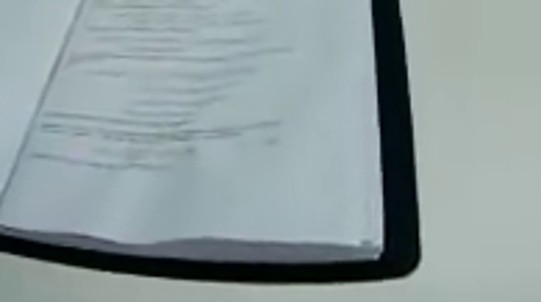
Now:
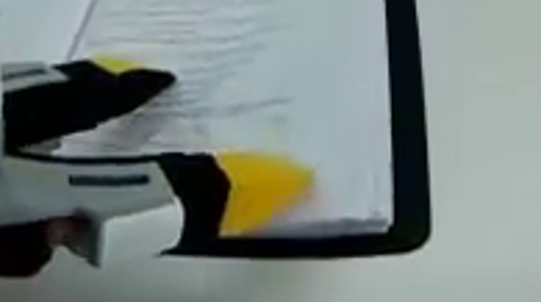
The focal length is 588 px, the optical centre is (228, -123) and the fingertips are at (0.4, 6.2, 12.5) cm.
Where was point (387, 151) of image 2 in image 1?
[376, 177]
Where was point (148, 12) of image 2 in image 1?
[133, 28]
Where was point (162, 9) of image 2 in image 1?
[147, 26]
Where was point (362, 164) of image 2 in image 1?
[352, 190]
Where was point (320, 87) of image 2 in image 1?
[309, 110]
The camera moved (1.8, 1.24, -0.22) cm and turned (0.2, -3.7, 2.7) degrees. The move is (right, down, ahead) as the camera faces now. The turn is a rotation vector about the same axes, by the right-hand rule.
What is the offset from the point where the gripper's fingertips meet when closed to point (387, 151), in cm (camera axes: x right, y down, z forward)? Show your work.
In image 1: (376, 177)
Lens distortion: too large to triangulate
Depth by eye ≈ 22.0 cm
Right of the camera ≈ 6.6 cm
Down from the camera ≈ 11.4 cm
Offset = (right, down, depth) - fingertips = (6.6, 11.4, 22.0) - (0.4, 6.2, 12.5) = (6.2, 5.2, 9.5) cm
Would the fingertips close on that exact spot? no
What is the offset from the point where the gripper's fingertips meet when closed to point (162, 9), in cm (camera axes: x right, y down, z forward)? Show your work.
In image 1: (147, 26)
Lens distortion: small
Without the rotation = (147, 26) rotated by (-0.2, 3.7, -2.7) degrees = (192, 30)
Parallax in x = 192 - 162 = 30 px
Pixels from centre = 192 - 228 = -36 px
Depth = (focal length × move right - pixels from centre × move ahead) / parallax = (588 × 1.8 - (-36) × (-0.22)) / 30 = (1058.4 - 7.92) / 30 = 1050.48 / 30 = 35.0 cm
Right of the camera ≈ -4.0 cm
Down from the camera ≈ 8.1 cm
Offset = (right, down, depth) - fingertips = (-4.0, 8.1, 35.0) - (0.4, 6.2, 12.5) = (-4.4, 1.9, 22.5) cm
Would the fingertips close on that exact spot? no
